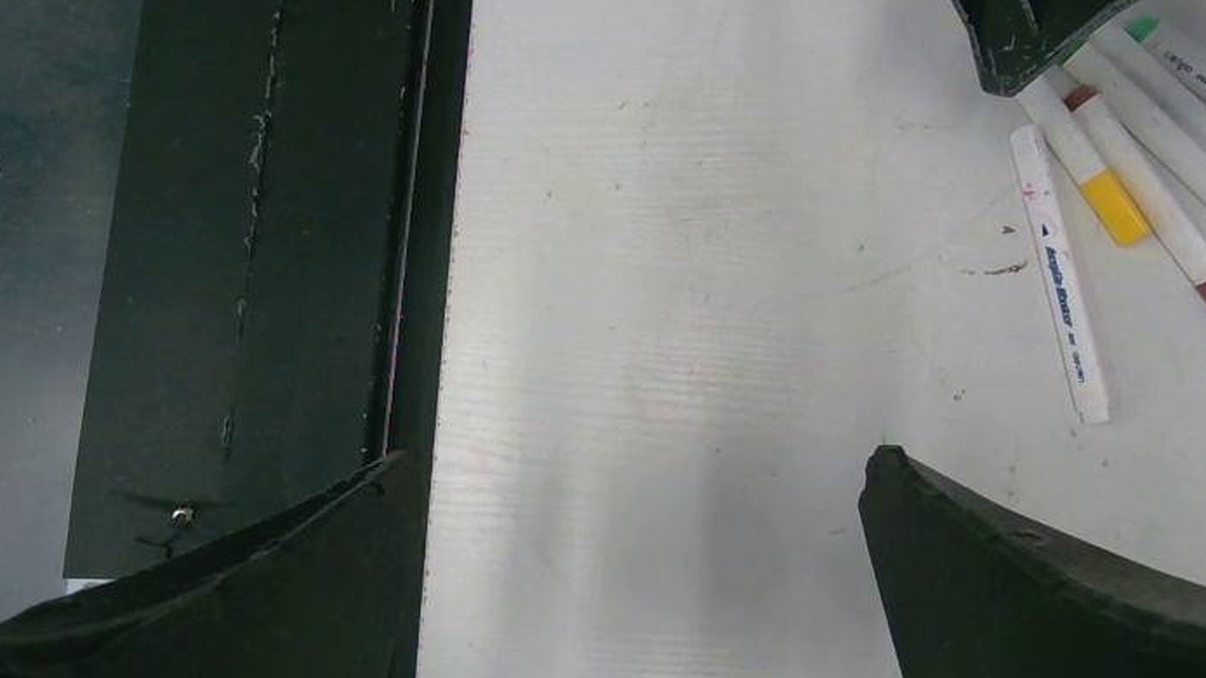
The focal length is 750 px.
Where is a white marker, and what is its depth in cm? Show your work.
Location: (1027, 143)
Edge pixels: (1023, 127), (1097, 424)
Apparent size = √((1097 − 1023)² + (424 − 127)²) = 306 px
Actual size ≈ 12.3 cm
Distance = focal length × actual size / apparent size = 750 × 12.3 / 306 = 30.1 cm
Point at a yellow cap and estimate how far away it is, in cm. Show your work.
Location: (1114, 207)
Edge pixels: (1095, 178), (1137, 240)
Apparent size = √((1137 − 1095)² + (240 − 178)²) = 75 px
Actual size ≈ 3.0 cm
Distance = focal length × actual size / apparent size = 750 × 3.0 / 75 = 30.0 cm
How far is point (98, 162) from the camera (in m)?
0.34
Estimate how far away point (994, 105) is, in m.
0.31
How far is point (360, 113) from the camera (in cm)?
33.2
